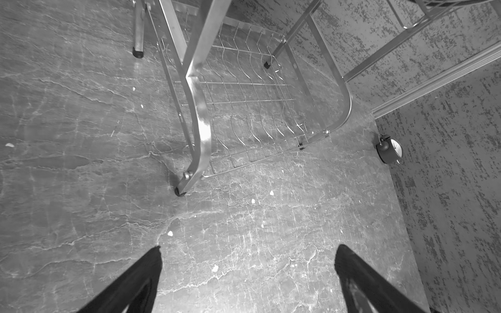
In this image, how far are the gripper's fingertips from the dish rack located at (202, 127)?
99 mm
